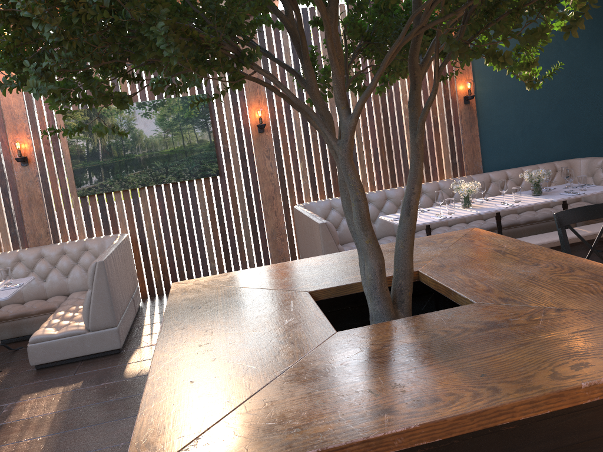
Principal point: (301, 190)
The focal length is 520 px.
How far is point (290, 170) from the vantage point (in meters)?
6.53

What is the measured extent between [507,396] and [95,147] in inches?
224

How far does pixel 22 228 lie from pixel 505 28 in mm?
5885

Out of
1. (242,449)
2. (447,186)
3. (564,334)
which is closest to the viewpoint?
(242,449)

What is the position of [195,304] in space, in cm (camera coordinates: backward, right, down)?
(-234, -48, 51)

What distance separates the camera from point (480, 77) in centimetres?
694

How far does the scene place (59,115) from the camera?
6.00 meters

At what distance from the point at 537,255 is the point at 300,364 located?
134 cm

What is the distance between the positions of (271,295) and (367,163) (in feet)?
15.0

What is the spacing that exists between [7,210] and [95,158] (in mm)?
1152

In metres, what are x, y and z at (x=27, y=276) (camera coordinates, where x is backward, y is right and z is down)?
(-5.82, -3.06, 0.95)

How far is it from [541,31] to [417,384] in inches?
50.1

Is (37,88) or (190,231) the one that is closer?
(37,88)

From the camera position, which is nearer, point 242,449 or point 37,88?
point 242,449

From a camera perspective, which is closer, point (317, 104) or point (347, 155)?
point (347, 155)

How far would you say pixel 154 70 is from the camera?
9.25 ft

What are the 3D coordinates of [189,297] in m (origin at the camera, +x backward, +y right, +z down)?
(-2.46, -0.53, 0.50)

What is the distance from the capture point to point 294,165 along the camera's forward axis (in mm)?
6534

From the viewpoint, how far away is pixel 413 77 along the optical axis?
6.78 feet

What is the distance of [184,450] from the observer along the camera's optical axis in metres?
1.20

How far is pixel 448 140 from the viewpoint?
6.90 m

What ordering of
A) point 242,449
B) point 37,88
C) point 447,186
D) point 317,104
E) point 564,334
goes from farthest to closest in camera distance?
point 447,186, point 317,104, point 37,88, point 564,334, point 242,449

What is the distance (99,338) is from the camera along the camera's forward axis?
4.56 meters
